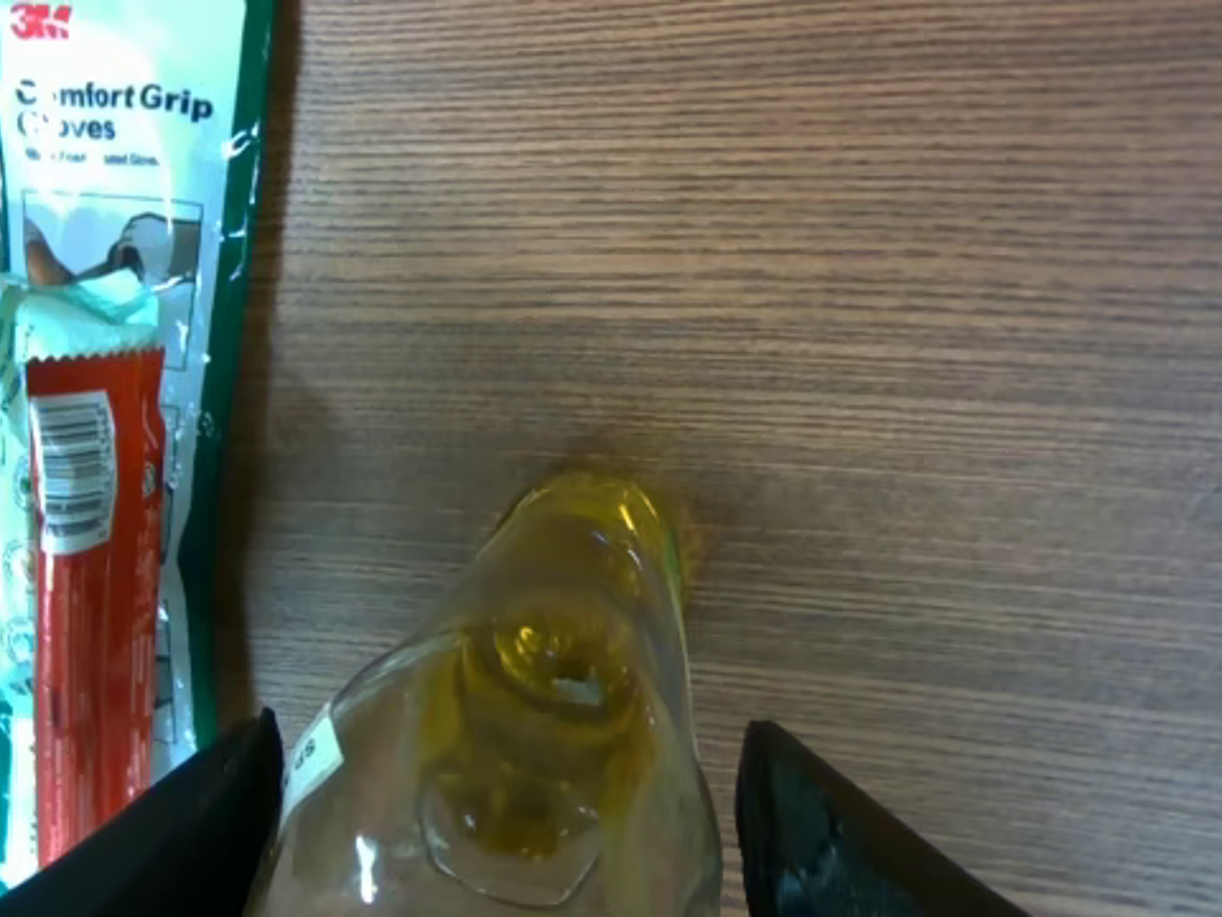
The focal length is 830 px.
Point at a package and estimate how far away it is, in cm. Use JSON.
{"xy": [21, 138], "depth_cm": 19.5}
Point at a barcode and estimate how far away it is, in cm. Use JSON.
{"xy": [72, 424], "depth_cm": 16.2}
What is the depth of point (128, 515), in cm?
17.6
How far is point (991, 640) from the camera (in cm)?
18.3
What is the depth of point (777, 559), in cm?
18.9
